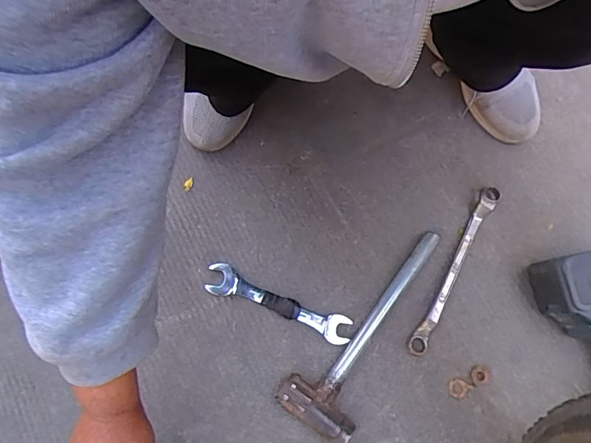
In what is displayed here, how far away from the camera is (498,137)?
2.081 ft

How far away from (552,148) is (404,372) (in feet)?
1.29

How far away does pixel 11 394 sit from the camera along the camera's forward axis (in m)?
0.54

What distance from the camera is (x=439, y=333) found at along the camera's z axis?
22.05 inches

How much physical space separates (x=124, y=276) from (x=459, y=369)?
1.439 feet

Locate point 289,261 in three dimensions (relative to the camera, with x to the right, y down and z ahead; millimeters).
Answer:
(-8, 55, 593)

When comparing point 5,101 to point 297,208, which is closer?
point 5,101

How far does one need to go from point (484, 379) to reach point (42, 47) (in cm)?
56.5

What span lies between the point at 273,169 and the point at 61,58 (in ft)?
1.39

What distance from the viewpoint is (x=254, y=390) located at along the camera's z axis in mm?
543

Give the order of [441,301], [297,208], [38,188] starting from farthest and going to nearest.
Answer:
[297,208] > [441,301] > [38,188]

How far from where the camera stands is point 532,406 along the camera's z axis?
21.30 inches

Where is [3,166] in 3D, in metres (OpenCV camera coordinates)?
(-0.160, -0.030, 0.239)

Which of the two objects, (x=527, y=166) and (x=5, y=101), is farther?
(x=527, y=166)

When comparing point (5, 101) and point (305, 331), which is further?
point (305, 331)

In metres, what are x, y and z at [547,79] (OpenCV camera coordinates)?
(0.384, -0.216, 0.665)

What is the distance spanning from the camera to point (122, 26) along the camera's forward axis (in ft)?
0.70

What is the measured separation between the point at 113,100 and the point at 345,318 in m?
0.41

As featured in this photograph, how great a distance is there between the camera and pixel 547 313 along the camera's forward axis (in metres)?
0.55

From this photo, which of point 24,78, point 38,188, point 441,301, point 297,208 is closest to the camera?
point 24,78

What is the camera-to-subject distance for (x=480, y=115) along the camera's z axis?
629 millimetres

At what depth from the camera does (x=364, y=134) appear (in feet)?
2.12

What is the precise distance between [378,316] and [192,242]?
0.27m
